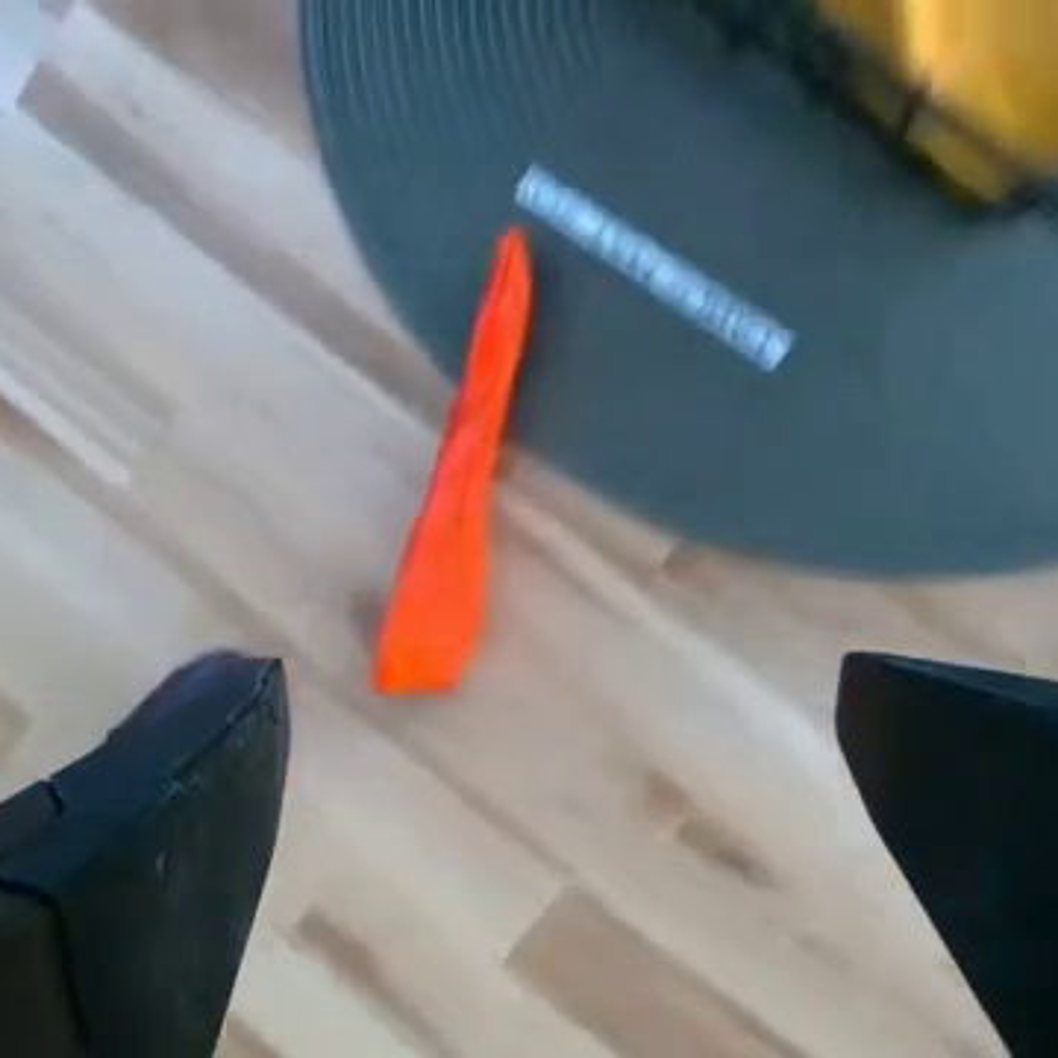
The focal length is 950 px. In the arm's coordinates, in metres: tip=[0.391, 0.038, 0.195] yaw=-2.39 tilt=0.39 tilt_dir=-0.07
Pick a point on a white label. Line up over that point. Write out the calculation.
White label: at (692, 295)
Where the gripper would land: (684, 540)
Error right in the image ≈ 0.002 m
Error up in the image ≈ 0.076 m
Image right, in the arm's axes = (cos(yaw), sin(yaw)) = (cos(-2.39), sin(-2.39)) = (-0.731, -0.683)
Image up, in the arm's axes = (-sin(yaw), cos(yaw)) = (0.683, -0.731)
Move = error right × image right + error up × image up = 0.002 × (-0.731, -0.683) + 0.076 × (0.683, -0.731) = (0.050, -0.057) m
Goal = tip + move = (0.391, 0.038) + (0.050, -0.057) = (0.441, -0.019) m
Length of the move = √(0.050² + (-0.057)²) = 0.076 m
Lined up to begin with (within 0.02 m)? 0.076 ≥ 0.02, so no
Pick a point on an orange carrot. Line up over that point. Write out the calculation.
Orange carrot: at (439, 603)
Where the gripper would land: (684, 540)
Error right in the image ≈ -0.072 m
Error up in the image ≈ -0.019 m
Image right, in the arm's axes = (cos(yaw), sin(yaw)) = (cos(-2.39), sin(-2.39)) = (-0.731, -0.683)
Image up, in the arm's axes = (-sin(yaw), cos(yaw)) = (0.683, -0.731)
Move = error right × image right + error up × image up = -0.072 × (-0.731, -0.683) + (-0.019) × (0.683, -0.731) = (0.040, 0.063) m
Goal = tip + move = (0.391, 0.038) + (0.040, 0.063) = (0.431, 0.101) m
Length of the move = √(0.040² + 0.063²) = 0.075 m
Lined up to begin with (within 0.02 m)? 0.075 ≥ 0.02, so no
